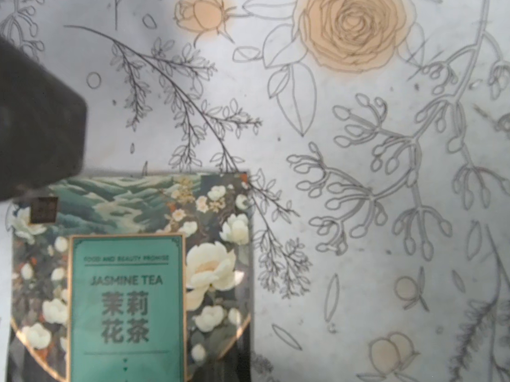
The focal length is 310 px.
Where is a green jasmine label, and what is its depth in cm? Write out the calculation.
Location: (127, 339)
Edge pixels: (69, 320), (184, 320)
Size in the image = 184 - 69 = 115 px
True size ~ 3.9 cm
Distance from the camera = focal length * true size / size in the image = 310 * 3.9 / 115 = 10.5 cm
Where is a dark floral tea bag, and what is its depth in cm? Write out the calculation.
Location: (133, 250)
Edge pixels: (12, 325), (249, 325)
Size in the image = 249 - 12 = 237 px
True size ~ 8.2 cm
Distance from the camera = focal length * true size / size in the image = 310 * 8.2 / 237 = 10.7 cm
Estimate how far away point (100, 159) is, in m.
0.12
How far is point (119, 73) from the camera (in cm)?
11.9
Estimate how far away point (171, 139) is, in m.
0.11
